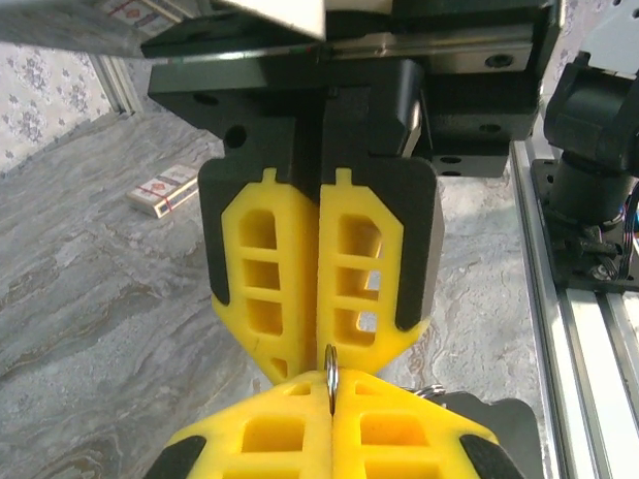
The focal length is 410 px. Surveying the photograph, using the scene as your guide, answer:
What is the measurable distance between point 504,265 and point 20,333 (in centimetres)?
44.3

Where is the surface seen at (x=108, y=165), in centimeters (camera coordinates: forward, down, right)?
(59.8, -10.9, -31.1)

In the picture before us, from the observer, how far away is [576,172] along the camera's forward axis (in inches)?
13.89

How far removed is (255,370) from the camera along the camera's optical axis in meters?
0.311

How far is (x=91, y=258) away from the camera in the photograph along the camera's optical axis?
0.436m

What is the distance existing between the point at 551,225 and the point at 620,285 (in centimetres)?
8.2

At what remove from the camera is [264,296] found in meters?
0.105

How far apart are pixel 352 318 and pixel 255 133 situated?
52 millimetres

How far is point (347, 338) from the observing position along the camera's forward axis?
10.2 centimetres

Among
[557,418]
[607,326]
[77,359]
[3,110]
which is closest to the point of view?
[557,418]

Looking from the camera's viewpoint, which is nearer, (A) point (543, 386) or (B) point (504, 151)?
(B) point (504, 151)

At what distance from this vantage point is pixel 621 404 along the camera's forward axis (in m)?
0.260

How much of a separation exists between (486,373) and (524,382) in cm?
2.5

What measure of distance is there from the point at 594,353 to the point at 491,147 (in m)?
0.253

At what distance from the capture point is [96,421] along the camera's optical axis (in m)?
0.292

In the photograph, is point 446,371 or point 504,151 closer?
point 504,151

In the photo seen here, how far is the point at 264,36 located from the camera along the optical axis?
9.7cm

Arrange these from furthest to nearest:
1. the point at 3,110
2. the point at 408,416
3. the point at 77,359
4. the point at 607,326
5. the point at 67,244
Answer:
the point at 3,110 → the point at 67,244 → the point at 77,359 → the point at 607,326 → the point at 408,416

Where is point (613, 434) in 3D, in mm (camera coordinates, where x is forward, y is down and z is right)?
(247, 121, 184)

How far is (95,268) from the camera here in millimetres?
422

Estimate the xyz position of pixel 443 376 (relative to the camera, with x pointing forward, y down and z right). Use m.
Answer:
(0.289, 0.098, 0.089)

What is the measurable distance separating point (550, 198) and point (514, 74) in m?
0.352

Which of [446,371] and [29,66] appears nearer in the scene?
[446,371]
